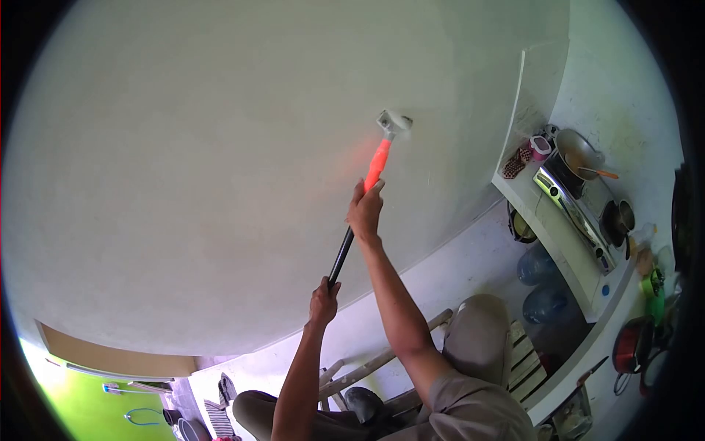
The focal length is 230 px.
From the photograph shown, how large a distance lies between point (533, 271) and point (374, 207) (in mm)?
1489

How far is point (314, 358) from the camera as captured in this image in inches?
16.62

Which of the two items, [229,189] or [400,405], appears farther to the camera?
[400,405]

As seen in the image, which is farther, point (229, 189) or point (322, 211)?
point (322, 211)

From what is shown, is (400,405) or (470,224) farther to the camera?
(470,224)

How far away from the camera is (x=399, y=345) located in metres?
0.38

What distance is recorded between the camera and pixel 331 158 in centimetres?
45.6

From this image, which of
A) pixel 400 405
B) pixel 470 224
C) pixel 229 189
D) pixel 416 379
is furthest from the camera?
pixel 470 224

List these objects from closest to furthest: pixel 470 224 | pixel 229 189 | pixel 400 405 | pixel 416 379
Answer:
pixel 416 379
pixel 229 189
pixel 400 405
pixel 470 224

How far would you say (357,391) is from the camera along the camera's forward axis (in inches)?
22.37

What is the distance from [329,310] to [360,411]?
38.7 centimetres

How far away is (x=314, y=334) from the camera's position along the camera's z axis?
1.520 feet

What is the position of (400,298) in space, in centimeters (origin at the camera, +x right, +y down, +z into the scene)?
(10.7, 15.0, 41.1)

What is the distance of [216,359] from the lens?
6.402 feet

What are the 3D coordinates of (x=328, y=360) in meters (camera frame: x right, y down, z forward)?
(-0.131, 1.124, 1.566)

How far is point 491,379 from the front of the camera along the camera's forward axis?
9.41 inches

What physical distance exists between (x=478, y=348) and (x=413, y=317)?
14.8 centimetres

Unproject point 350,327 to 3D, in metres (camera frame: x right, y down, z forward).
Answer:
(0.046, 0.814, 1.597)

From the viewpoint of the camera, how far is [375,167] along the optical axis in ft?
1.58

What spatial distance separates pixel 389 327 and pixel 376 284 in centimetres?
9.5

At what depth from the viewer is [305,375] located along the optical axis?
369 mm

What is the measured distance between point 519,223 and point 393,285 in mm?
1601

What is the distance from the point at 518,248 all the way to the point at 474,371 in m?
1.61
